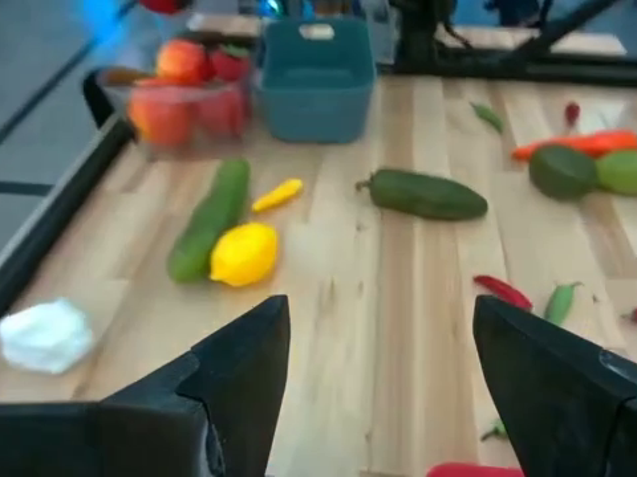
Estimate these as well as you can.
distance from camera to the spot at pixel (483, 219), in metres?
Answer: 0.449 metres
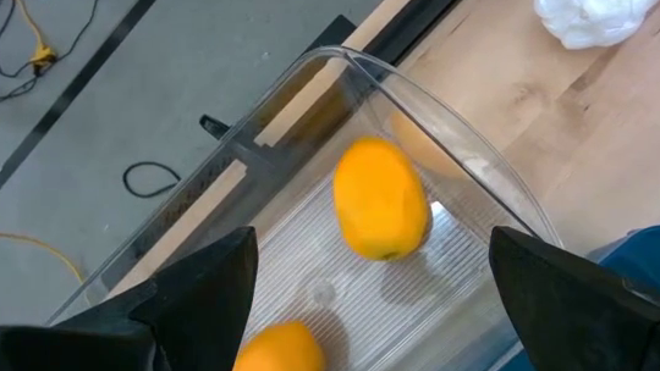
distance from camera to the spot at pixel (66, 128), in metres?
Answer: 1.593 metres
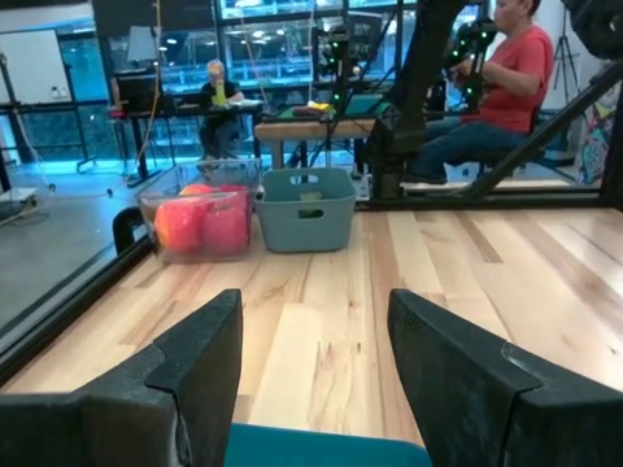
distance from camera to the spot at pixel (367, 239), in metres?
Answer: 0.639 metres
